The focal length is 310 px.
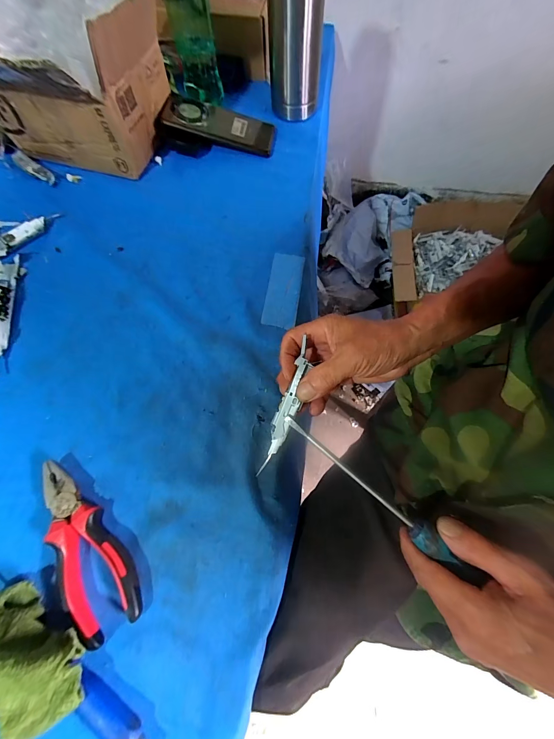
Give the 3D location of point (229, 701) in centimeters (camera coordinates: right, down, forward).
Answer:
(-3.7, 26.3, 24.0)

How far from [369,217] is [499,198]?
40.4cm

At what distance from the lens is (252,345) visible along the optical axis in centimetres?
36.6

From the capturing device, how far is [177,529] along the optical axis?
291mm

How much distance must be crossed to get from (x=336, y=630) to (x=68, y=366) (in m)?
0.387

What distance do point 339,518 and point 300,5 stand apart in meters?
0.647

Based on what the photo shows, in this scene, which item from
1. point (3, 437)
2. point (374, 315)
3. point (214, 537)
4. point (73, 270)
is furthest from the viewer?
point (374, 315)

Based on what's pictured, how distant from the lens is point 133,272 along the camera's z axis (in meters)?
0.424

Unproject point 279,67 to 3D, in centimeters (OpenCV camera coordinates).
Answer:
(0.8, -52.6, 55.9)

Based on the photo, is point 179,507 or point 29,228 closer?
point 179,507

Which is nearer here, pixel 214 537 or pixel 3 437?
pixel 214 537

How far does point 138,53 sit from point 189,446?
492 millimetres

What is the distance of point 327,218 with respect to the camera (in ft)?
3.107

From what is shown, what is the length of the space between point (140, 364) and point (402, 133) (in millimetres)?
944

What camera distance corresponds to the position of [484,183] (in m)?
0.917

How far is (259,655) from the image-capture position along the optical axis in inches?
9.89

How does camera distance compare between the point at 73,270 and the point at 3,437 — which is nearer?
the point at 3,437

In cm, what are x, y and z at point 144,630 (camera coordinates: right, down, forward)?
(-10.9, 21.9, 26.0)

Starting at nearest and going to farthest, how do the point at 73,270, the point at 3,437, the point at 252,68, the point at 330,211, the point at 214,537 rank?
the point at 214,537 < the point at 3,437 < the point at 73,270 < the point at 252,68 < the point at 330,211

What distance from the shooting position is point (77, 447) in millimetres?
326

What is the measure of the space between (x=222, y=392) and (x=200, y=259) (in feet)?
0.648

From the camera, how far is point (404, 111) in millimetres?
805

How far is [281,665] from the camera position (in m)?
0.257
